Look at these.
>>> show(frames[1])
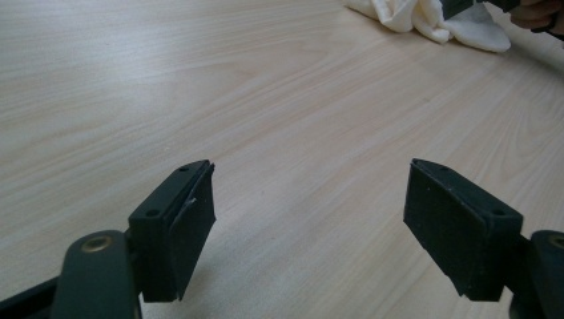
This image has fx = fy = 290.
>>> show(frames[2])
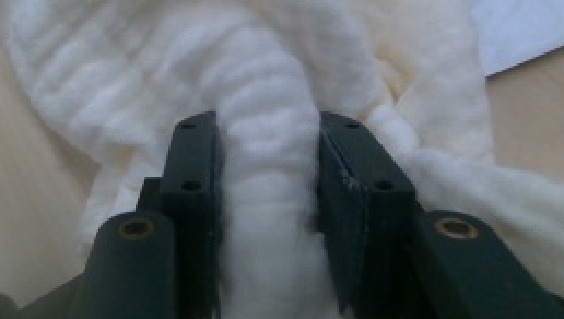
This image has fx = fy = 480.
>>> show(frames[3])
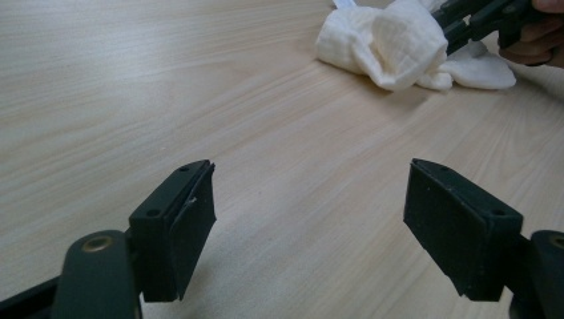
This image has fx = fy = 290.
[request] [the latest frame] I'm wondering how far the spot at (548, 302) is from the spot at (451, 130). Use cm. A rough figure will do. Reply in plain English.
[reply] Between the spot at (451, 130) and the spot at (548, 302), the distance is 20 centimeters.
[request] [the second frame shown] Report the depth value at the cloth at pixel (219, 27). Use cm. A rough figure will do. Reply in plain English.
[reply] The range from the camera to the cloth at pixel (219, 27) is 11 centimeters.
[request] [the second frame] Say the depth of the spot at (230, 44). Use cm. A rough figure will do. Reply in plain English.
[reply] The camera depth at the spot at (230, 44) is 11 centimeters.
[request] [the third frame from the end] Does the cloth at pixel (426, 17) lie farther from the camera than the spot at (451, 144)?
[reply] yes
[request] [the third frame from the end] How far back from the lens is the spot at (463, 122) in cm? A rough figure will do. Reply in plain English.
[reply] From where the picture was taken, the spot at (463, 122) is about 24 centimeters away.
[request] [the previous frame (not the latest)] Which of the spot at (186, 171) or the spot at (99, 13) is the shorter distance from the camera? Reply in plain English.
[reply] In the depth comparison of the spot at (186, 171) and the spot at (99, 13), the closer one is the spot at (186, 171).
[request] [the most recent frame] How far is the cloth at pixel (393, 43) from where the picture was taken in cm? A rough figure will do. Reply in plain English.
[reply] The cloth at pixel (393, 43) is at a depth of 21 centimeters.
